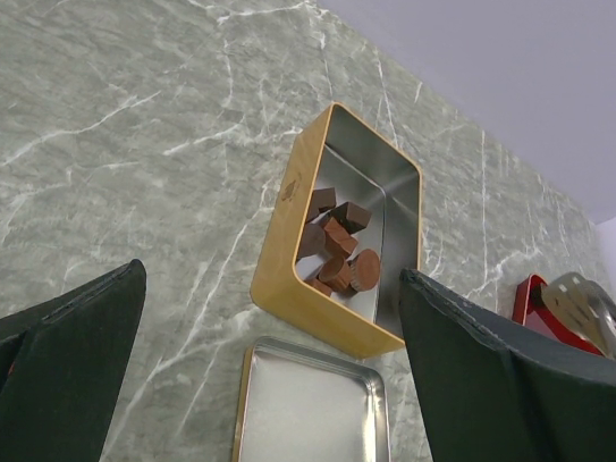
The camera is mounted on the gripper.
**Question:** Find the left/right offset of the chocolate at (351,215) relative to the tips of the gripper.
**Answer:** right: 57 millimeters

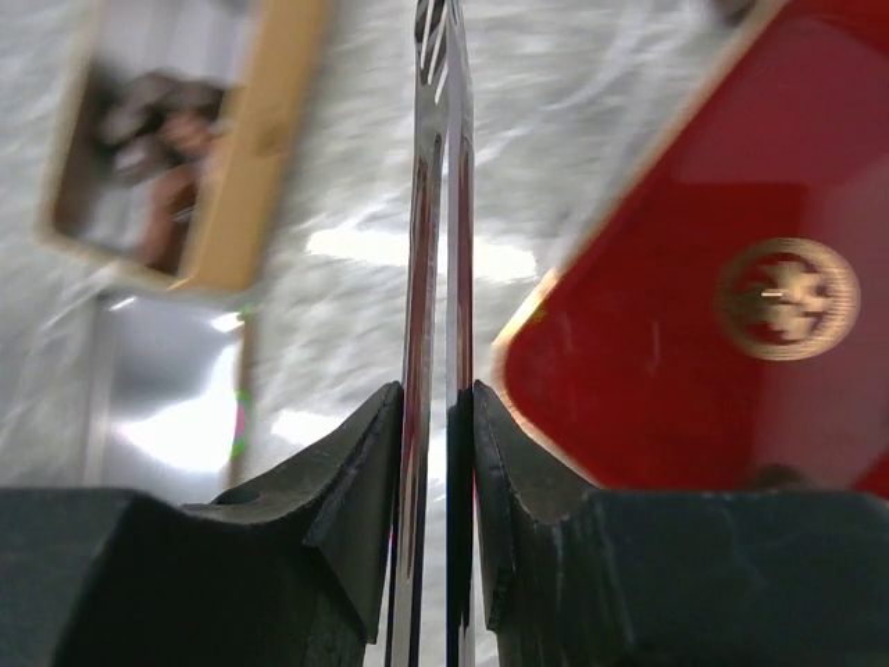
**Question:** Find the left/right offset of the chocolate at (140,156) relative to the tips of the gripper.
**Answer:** left: 189 millimeters

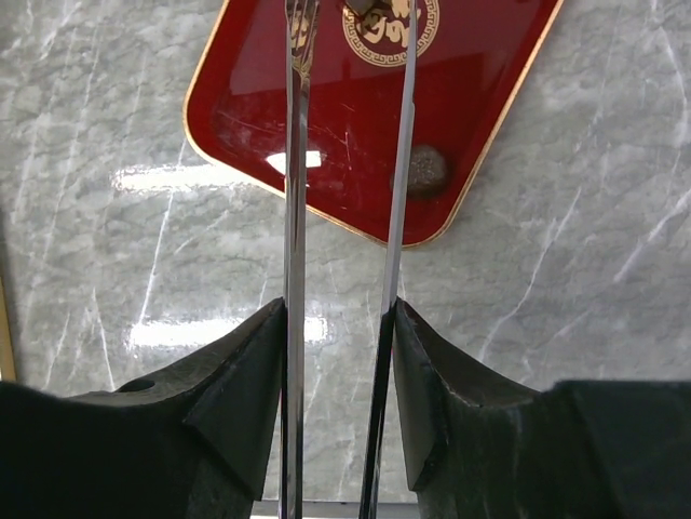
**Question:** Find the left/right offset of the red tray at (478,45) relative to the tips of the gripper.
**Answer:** right: 75 millimeters

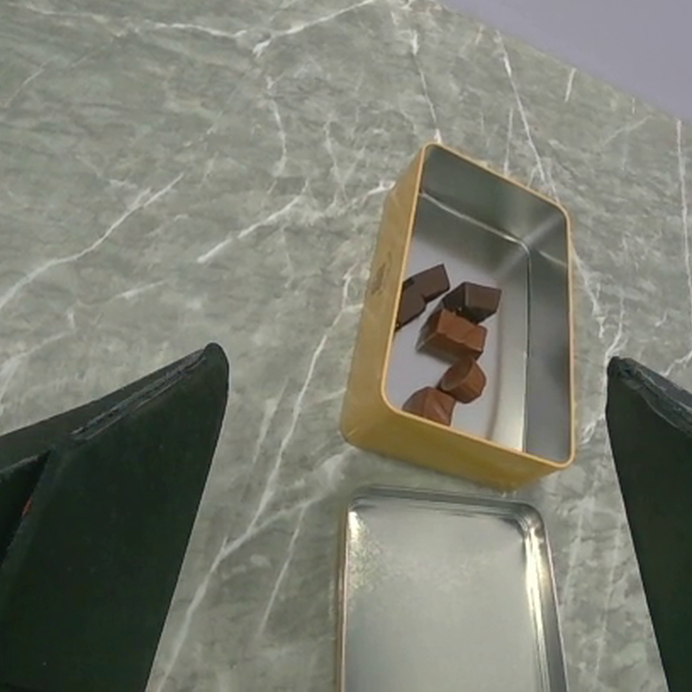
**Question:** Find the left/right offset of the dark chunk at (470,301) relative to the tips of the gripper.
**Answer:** right: 22 millimeters

